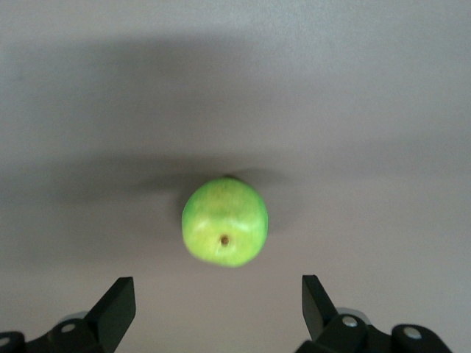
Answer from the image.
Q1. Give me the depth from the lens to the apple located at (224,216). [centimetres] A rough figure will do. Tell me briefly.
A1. I'd say 24 centimeters.

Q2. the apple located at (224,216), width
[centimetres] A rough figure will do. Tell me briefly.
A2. About 8 centimeters, judging by the image.

